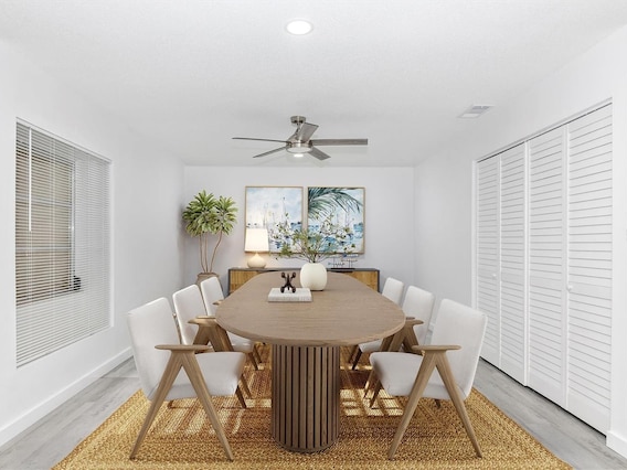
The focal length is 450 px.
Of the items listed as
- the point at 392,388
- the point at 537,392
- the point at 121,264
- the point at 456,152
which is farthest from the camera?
the point at 456,152

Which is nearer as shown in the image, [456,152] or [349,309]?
[349,309]

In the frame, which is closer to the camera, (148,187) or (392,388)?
(392,388)

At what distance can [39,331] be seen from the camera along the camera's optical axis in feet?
10.6

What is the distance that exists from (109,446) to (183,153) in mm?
4497

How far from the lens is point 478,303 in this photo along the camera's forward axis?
4.78m

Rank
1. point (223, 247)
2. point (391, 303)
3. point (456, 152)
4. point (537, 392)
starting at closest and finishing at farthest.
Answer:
point (391, 303) < point (537, 392) < point (456, 152) < point (223, 247)

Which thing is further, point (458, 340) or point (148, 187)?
point (148, 187)

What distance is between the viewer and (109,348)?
14.0ft

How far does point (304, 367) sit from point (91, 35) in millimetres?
2311

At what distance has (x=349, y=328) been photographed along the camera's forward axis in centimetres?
215

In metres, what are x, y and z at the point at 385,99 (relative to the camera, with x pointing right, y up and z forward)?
(0.63, 1.18, 3.88)

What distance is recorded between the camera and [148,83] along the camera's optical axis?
348 centimetres

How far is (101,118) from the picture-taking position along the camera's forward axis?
412 centimetres

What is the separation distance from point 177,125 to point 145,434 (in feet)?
10.8

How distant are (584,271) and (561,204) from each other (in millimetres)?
546

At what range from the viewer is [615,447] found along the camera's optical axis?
2609 mm

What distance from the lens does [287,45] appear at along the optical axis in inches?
110

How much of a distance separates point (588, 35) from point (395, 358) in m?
2.30

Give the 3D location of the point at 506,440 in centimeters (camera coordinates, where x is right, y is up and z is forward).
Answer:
(116, -124, 269)

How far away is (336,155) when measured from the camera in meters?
6.44

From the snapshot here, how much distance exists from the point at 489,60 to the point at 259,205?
4854 millimetres

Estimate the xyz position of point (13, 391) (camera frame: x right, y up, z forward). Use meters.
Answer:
(-1.92, -1.00, 2.86)
